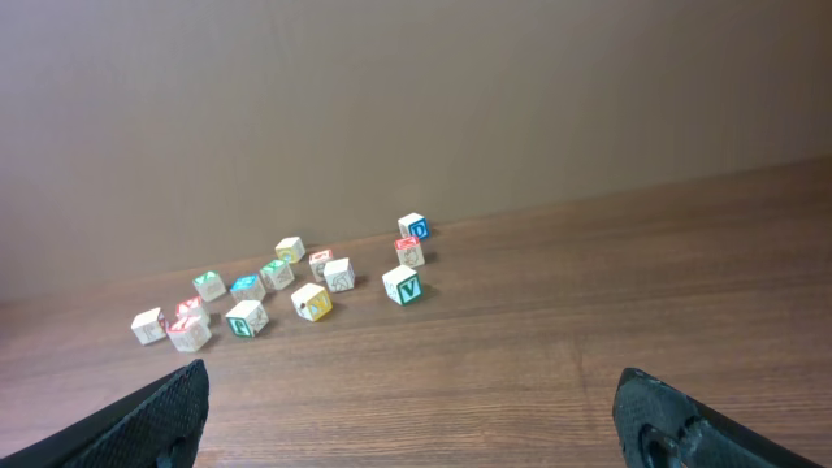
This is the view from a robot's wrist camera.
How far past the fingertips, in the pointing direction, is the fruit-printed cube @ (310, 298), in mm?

319

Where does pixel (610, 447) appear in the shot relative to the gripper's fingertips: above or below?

below

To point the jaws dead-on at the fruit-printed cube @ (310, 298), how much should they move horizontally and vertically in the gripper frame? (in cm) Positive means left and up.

(11.4, -18.7)

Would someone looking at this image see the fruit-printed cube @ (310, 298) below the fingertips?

no

